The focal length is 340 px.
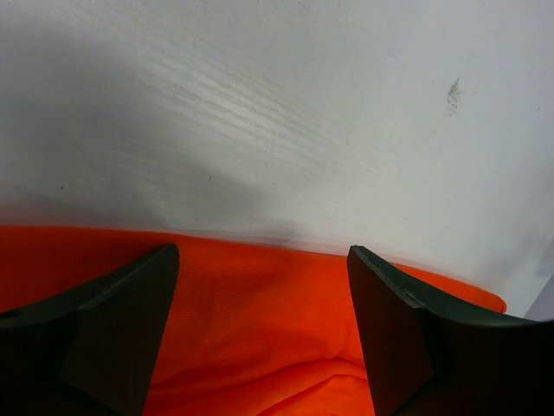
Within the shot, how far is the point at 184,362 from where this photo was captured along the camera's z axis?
16.8 cm

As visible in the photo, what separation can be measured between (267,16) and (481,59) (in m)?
0.163

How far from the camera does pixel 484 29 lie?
0.664ft

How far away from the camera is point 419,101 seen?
0.651 feet

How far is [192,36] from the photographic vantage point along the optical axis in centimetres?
11.6

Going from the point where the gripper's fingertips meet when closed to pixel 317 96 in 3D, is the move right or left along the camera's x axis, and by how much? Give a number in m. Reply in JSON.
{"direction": "right", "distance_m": 0.026}

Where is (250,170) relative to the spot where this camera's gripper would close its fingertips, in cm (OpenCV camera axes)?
(-0.5, -3.6, 0.4)

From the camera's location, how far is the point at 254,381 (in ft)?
0.667

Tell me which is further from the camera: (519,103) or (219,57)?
(519,103)

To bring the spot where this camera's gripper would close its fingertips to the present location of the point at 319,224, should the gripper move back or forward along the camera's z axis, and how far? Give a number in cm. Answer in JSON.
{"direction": "forward", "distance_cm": 4.7}

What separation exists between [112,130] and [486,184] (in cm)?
30.7

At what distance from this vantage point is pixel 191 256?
0.502ft

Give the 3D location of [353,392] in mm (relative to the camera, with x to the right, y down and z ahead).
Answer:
(66, 148, 278)

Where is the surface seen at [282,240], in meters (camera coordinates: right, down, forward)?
(0.005, 0.015, 0.185)

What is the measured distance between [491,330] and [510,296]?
1.957 ft

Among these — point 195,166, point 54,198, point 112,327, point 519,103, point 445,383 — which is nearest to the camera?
point 445,383

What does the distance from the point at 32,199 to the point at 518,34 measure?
0.959 ft

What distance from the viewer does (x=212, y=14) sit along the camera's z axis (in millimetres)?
116

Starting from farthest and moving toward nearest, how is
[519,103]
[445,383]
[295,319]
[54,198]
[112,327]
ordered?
1. [519,103]
2. [295,319]
3. [54,198]
4. [112,327]
5. [445,383]

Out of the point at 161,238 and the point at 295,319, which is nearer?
the point at 161,238

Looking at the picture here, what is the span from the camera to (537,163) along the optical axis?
13.63 inches

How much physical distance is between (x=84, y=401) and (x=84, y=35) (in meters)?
0.100

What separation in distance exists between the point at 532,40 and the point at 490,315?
0.852 feet

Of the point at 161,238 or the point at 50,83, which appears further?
the point at 161,238

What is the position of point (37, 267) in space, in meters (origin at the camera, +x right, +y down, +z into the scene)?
(-0.083, 0.019, 0.118)

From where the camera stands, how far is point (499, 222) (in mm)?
357

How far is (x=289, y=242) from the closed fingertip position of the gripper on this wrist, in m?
0.042
